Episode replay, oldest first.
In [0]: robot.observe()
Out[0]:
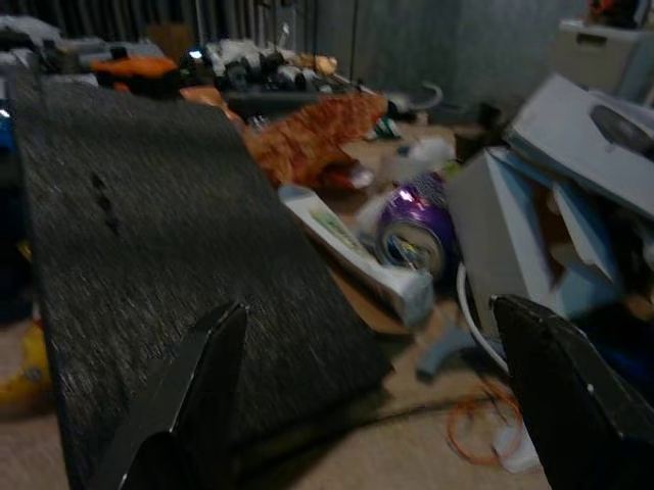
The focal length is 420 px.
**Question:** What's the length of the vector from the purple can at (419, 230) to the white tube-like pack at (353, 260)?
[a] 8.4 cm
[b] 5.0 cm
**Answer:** [b]

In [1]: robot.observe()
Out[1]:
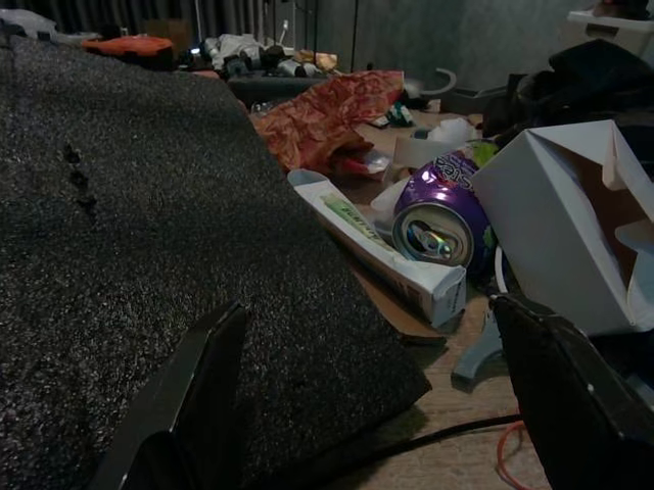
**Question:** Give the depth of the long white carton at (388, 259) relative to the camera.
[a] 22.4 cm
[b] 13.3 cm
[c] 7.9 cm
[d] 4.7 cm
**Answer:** [a]

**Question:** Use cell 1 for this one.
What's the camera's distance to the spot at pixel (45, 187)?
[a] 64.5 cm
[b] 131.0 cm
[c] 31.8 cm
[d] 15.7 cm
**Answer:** [d]

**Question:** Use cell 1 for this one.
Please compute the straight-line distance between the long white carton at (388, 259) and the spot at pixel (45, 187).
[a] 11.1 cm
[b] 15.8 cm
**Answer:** [b]

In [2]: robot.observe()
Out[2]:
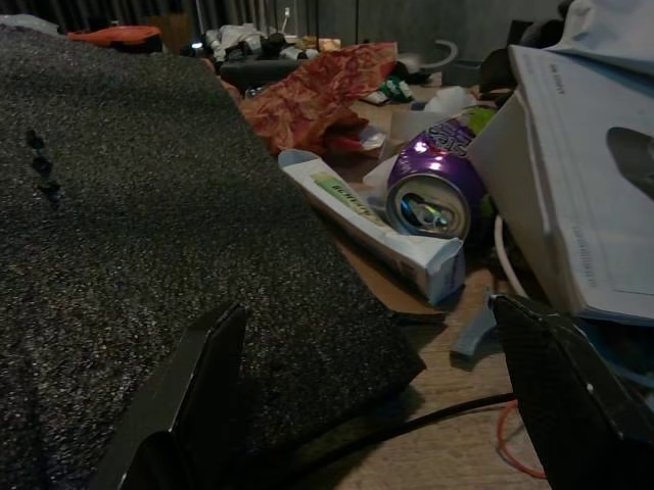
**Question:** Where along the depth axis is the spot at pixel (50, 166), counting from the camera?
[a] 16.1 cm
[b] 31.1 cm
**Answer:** [a]

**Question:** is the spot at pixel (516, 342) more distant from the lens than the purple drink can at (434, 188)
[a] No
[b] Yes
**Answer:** [a]

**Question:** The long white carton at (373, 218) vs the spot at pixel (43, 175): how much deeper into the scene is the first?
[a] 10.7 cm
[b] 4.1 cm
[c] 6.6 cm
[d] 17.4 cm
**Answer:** [c]

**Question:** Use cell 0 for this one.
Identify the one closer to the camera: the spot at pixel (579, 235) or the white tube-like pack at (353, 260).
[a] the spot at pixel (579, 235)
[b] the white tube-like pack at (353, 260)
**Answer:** [a]

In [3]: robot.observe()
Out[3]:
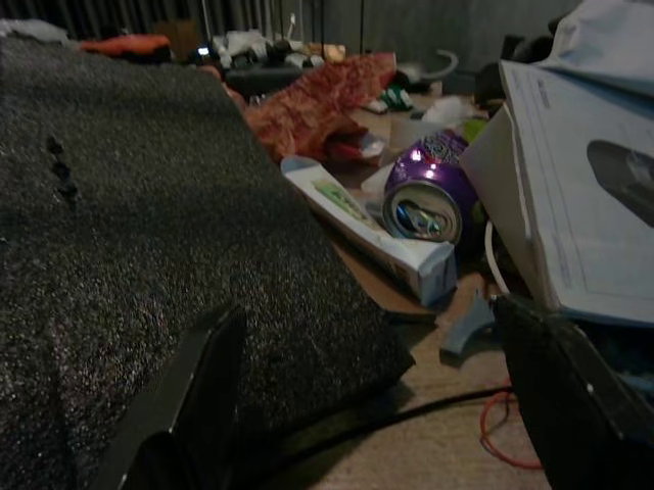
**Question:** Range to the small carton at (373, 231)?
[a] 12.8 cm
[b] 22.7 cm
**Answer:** [b]

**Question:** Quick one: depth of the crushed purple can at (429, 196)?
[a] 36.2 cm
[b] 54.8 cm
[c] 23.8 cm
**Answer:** [c]

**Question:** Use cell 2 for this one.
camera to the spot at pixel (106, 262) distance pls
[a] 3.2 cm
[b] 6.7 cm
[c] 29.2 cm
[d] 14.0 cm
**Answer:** [d]

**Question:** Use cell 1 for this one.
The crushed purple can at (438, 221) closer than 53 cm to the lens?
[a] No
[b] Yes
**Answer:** [b]

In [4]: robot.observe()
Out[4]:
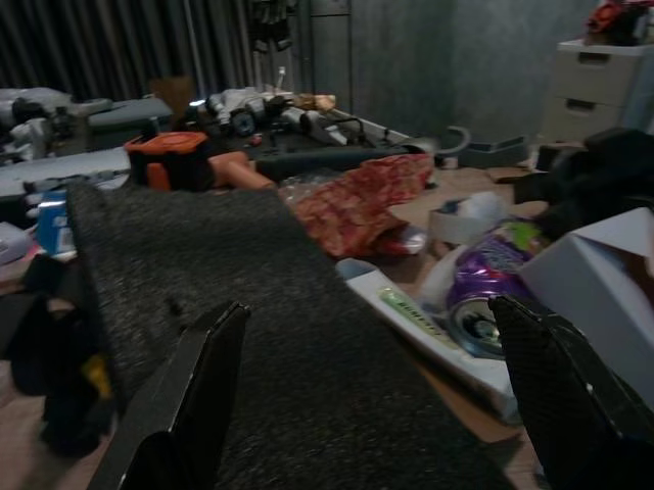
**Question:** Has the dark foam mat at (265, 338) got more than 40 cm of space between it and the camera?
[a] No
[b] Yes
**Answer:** [a]

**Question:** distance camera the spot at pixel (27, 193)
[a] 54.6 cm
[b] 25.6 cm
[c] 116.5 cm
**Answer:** [a]

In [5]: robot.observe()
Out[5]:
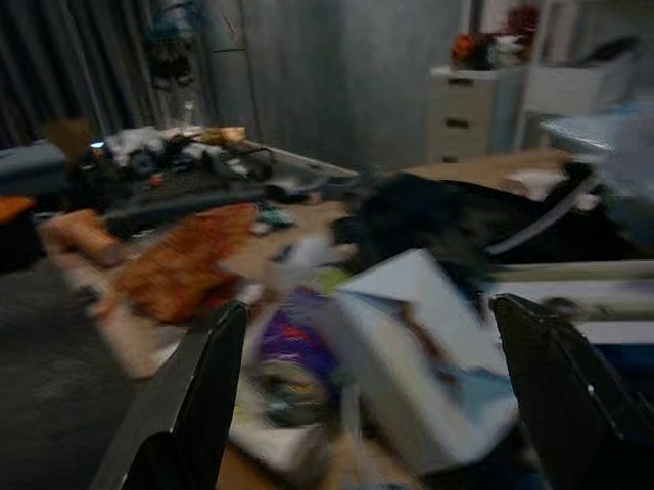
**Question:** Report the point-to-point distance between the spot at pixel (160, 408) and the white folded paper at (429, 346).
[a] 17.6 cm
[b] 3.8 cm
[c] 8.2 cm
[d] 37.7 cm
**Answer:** [a]

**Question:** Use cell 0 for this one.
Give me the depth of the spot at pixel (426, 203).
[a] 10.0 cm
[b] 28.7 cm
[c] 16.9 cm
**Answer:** [b]

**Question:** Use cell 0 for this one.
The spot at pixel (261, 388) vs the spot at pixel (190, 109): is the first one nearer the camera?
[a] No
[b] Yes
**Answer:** [b]

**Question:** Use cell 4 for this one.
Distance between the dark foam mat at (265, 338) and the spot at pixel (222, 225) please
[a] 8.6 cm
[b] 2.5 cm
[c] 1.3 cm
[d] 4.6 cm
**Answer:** [a]

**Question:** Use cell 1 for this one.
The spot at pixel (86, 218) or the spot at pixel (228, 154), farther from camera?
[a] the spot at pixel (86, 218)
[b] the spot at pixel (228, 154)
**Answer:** [b]

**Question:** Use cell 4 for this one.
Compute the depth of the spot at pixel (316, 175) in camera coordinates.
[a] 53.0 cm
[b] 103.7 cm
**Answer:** [a]

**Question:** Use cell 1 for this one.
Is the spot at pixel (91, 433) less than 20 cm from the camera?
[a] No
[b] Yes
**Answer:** [b]

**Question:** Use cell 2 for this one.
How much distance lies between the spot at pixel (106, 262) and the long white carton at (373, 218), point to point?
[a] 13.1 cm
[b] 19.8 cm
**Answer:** [a]

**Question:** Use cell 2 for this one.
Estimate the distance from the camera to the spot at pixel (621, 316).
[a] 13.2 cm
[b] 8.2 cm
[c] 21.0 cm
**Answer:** [a]

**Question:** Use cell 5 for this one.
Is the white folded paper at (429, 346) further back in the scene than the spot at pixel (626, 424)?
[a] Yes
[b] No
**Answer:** [a]

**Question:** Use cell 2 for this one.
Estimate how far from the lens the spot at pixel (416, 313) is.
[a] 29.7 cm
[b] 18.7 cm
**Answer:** [b]

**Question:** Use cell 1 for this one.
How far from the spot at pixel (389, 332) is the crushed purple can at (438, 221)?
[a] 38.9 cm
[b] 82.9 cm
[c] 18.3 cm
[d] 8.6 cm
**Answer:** [d]

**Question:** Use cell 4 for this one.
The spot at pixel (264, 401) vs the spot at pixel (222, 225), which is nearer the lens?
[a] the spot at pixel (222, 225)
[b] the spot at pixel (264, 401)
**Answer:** [b]

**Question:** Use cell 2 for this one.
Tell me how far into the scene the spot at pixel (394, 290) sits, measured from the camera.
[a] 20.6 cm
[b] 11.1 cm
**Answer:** [a]

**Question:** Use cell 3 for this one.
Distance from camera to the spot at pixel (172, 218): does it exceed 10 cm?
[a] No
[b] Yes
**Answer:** [b]

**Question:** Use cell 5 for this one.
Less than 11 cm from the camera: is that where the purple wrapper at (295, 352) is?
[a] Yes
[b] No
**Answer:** [b]

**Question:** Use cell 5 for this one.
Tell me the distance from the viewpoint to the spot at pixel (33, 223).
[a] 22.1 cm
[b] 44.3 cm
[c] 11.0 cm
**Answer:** [b]

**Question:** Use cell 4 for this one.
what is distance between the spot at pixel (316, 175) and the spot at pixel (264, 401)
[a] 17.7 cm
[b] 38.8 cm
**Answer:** [b]

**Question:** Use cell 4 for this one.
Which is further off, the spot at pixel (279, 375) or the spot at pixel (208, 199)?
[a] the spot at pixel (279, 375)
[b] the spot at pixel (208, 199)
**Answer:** [b]

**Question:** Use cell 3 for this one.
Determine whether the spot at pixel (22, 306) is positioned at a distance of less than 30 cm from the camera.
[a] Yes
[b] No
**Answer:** [a]

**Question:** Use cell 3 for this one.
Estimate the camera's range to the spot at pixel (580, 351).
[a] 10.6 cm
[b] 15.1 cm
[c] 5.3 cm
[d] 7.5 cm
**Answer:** [d]

